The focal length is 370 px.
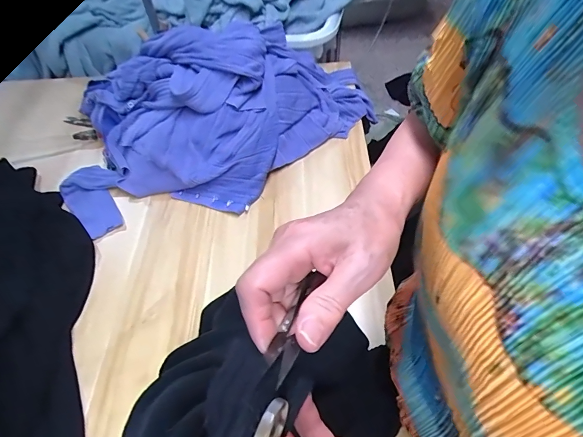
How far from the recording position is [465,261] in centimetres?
18.7

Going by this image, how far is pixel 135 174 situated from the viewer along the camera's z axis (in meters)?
0.758

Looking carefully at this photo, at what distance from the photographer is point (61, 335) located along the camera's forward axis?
567 millimetres

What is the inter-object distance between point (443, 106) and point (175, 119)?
59.6 centimetres

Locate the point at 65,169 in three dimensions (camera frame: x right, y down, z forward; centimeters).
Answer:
(-52.2, -11.3, 86.6)

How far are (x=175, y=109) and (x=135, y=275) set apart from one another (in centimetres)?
33.5

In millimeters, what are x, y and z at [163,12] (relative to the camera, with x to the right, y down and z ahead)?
(-340, -547, 994)

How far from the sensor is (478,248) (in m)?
0.183

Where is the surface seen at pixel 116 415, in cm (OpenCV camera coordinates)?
(-24.1, 27.1, 51.5)

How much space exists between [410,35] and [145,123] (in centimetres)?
230.3

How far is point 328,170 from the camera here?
793 mm

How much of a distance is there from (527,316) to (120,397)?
0.543 metres

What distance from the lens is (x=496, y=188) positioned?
17.8 centimetres

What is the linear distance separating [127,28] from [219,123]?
0.612 m

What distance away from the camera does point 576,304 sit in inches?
5.73

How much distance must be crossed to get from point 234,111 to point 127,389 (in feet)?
1.716

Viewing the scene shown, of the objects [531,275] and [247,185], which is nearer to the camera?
[531,275]

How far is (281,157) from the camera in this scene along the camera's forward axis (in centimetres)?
77.3

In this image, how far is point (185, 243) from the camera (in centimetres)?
68.6

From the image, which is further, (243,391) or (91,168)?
(91,168)

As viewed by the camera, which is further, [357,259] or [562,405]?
[357,259]

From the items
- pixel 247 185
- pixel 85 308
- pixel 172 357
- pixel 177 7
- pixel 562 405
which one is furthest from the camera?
pixel 177 7

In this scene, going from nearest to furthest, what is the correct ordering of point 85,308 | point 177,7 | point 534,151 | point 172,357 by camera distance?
point 534,151 < point 172,357 < point 85,308 < point 177,7
